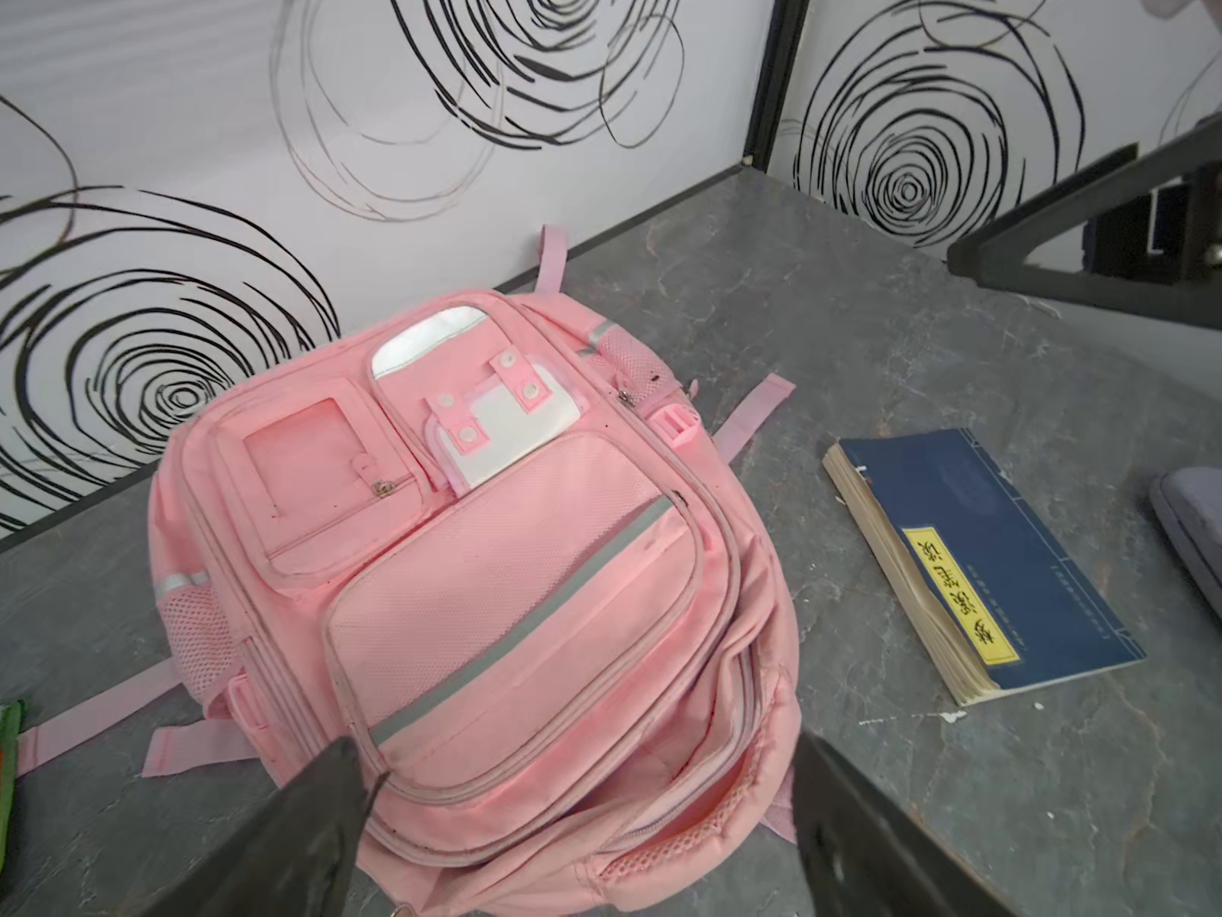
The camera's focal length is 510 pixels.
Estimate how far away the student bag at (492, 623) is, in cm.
30.9
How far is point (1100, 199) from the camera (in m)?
0.180
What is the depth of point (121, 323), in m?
0.410
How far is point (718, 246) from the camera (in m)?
0.601
